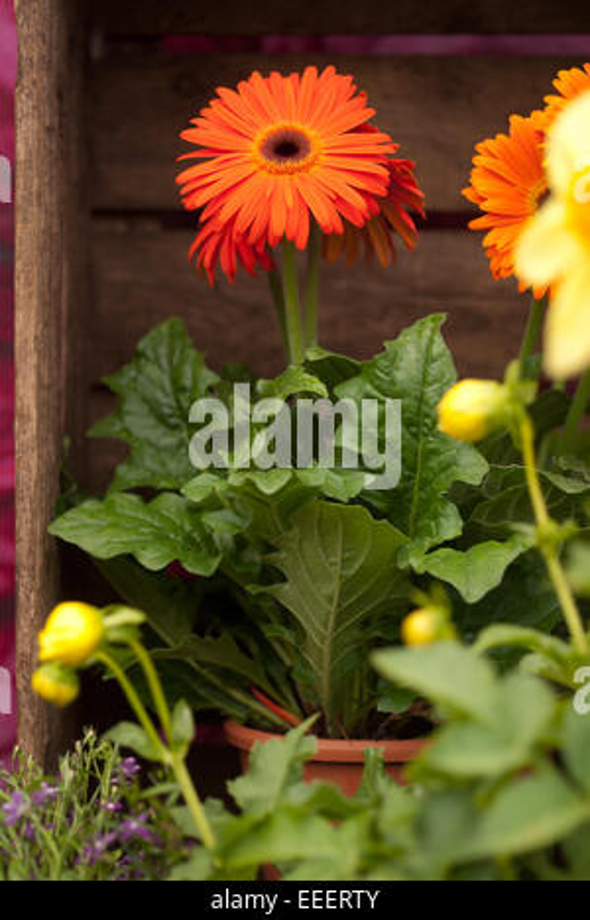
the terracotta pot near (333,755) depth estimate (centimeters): 84.0
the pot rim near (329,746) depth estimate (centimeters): 84.1
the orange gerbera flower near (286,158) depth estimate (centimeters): 88.5
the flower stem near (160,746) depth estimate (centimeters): 64.6
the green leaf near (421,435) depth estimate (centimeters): 86.9
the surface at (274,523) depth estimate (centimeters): 84.6
